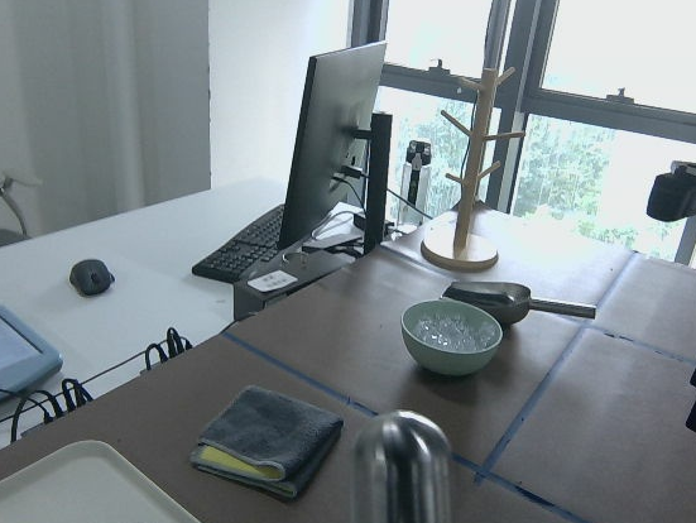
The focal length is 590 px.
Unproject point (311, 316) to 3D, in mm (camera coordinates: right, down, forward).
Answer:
(-55, 83, 887)

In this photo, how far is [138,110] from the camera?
2552 millimetres

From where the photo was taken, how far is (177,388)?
711mm

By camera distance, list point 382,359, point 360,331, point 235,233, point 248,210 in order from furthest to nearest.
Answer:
point 248,210 → point 235,233 → point 360,331 → point 382,359

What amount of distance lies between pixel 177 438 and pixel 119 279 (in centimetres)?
63.4

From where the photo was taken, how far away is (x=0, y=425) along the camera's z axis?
763 mm

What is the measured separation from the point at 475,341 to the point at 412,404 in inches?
5.39

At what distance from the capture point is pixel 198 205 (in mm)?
1600

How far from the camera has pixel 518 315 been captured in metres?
0.879

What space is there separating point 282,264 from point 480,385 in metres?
0.513

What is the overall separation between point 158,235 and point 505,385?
93.7 cm

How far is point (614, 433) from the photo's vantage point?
0.689 meters

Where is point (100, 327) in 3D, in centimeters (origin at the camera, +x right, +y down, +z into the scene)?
(-42.2, 11.3, 101.4)

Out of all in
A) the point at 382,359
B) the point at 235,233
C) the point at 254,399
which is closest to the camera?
the point at 254,399

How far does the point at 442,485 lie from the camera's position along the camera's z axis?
0.404ft

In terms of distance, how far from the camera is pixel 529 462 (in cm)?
63.6

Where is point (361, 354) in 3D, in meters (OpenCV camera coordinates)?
(0.019, 0.127, 0.805)

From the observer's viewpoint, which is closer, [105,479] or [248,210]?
[105,479]

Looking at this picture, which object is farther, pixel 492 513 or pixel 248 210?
pixel 248 210

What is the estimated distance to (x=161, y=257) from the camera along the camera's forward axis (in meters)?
1.289

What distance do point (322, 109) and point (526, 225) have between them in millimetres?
598

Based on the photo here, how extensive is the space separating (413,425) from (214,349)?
2.278 ft

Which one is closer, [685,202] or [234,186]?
[685,202]
